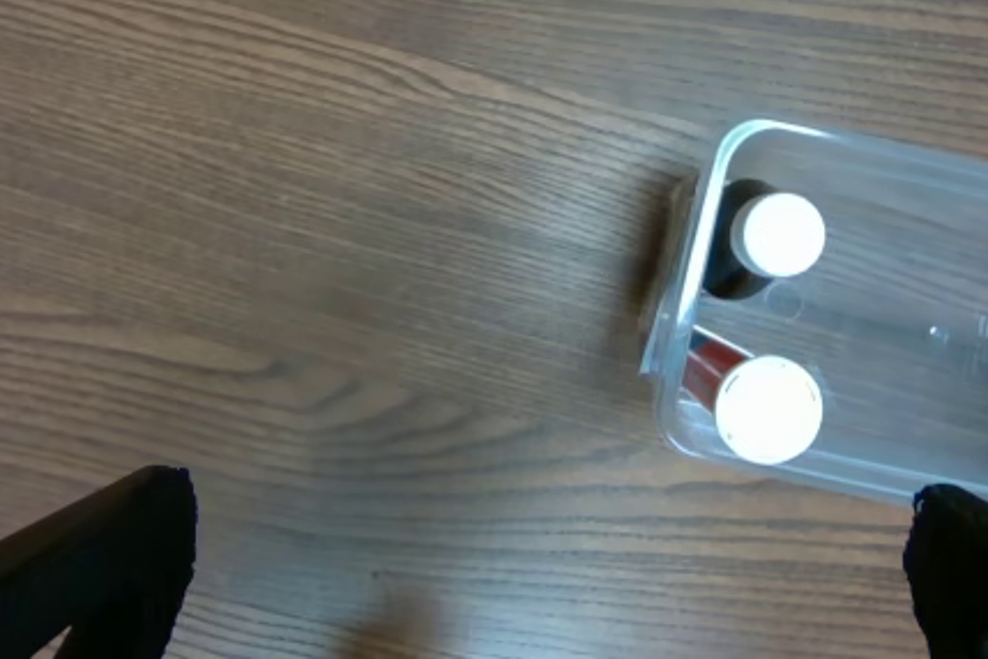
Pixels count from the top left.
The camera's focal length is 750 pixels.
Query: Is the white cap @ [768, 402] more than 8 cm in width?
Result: No
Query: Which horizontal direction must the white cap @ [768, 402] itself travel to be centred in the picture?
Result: left
